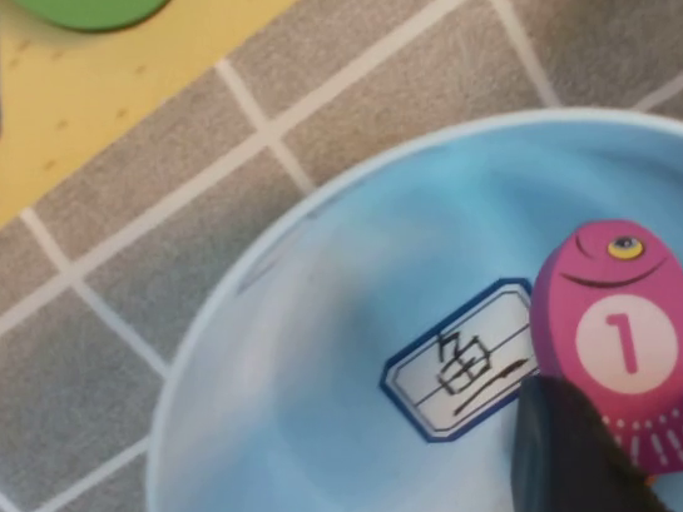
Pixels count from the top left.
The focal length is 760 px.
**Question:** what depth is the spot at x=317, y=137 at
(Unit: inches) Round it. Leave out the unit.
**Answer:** 6

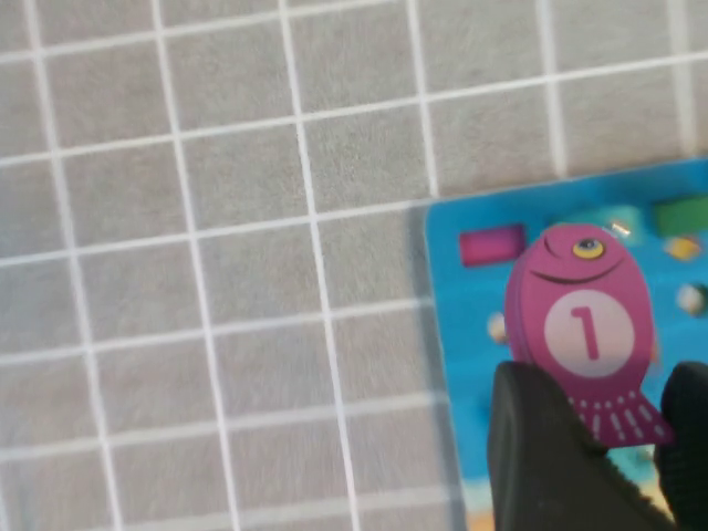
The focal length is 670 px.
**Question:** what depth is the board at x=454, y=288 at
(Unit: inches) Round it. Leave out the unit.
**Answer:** 10

